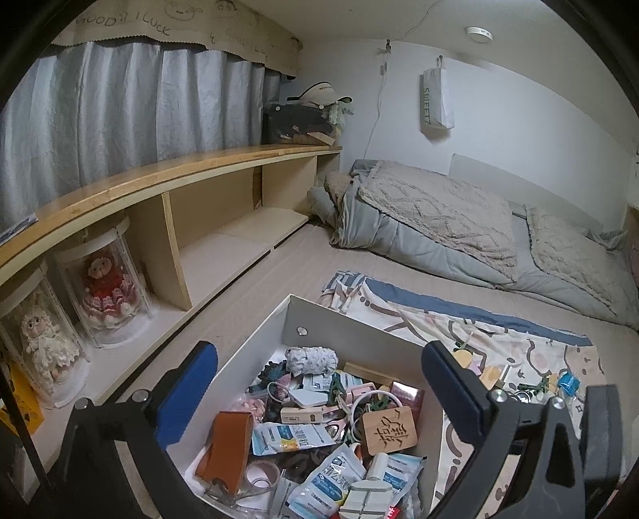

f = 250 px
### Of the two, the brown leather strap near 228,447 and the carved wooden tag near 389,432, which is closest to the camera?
the brown leather strap

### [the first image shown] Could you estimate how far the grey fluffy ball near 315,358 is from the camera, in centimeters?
35.3 cm

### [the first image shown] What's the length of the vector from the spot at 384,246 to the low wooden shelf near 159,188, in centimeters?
67.8 cm

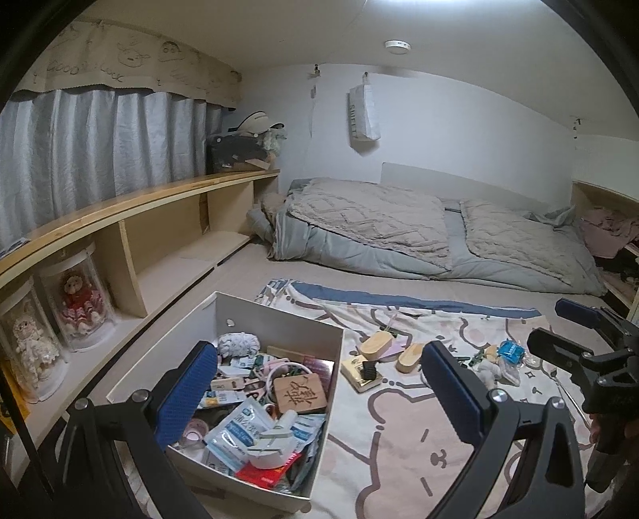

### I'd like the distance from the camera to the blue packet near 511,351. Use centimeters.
44.6 cm

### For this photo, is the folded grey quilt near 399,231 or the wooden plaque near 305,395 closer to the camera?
the wooden plaque

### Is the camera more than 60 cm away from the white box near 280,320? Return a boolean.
false

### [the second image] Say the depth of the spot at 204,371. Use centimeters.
9.0 cm

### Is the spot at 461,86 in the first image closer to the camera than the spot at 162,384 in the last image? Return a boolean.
false

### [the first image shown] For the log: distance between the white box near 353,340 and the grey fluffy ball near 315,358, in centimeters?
6.6 cm

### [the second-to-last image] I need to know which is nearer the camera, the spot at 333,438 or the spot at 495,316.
the spot at 333,438

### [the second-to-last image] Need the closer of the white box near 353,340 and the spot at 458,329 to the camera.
the white box near 353,340

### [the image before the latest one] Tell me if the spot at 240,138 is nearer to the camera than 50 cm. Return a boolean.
false

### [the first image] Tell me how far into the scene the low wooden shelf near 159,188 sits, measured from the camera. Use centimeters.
31.2 cm

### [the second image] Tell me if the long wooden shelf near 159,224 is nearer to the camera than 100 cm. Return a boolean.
true

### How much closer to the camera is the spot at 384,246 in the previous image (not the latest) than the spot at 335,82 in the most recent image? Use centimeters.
20.4 cm

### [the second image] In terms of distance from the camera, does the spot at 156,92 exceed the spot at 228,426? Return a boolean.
true

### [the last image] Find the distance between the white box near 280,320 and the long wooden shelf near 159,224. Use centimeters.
67.8 cm

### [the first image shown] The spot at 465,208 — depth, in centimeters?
81.8 cm

